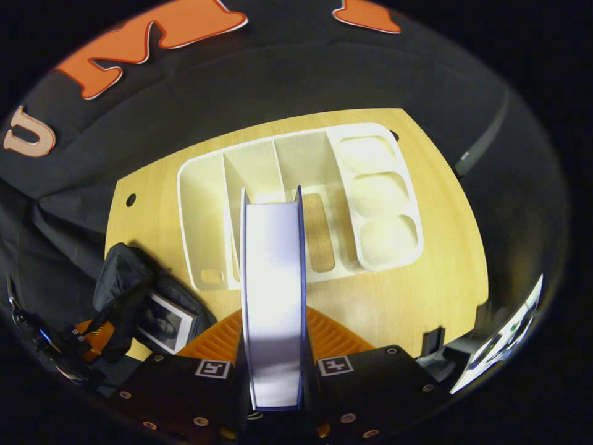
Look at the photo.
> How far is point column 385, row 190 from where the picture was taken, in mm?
~242mm
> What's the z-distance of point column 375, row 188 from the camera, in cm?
~24.3cm
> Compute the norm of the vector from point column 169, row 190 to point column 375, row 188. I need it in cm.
~52.0cm
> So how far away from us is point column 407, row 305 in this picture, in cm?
~32.8cm
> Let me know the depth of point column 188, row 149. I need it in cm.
~51.2cm
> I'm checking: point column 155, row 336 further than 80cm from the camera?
No
